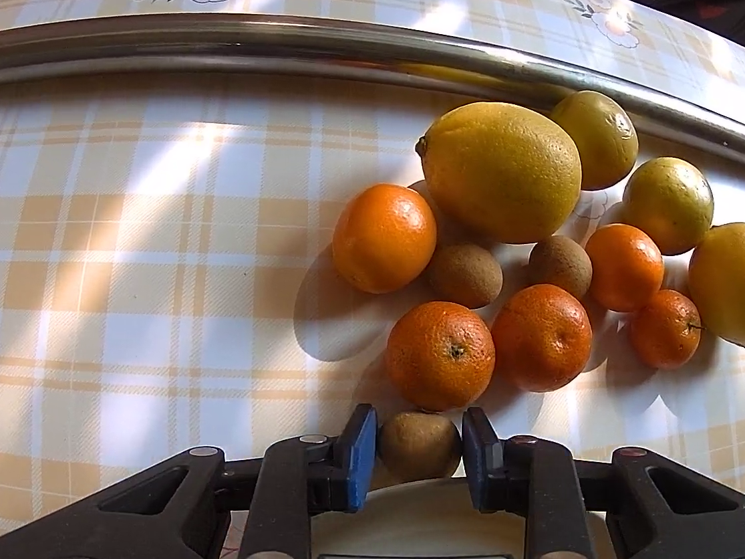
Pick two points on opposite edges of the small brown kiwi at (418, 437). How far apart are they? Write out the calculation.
Physical size ≈ 2.0 cm
Edges: (417, 412), (420, 480)
Apparent size = √((420 - 417)² + (480 - 412)²) = 68 px
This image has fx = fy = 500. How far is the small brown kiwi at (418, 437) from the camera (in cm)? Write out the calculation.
Distance from the camera = focal length × physical size / apparent size = 500 × 2.0 / 68 = 14.7 cm
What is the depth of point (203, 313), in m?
0.171
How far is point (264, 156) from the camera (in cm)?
19.6
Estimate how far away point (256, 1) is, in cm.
22.3
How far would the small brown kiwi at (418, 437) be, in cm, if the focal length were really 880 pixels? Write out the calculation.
Distance from the camera = focal length × physical size / apparent size = 880 × 2.0 / 68 = 25.9 cm
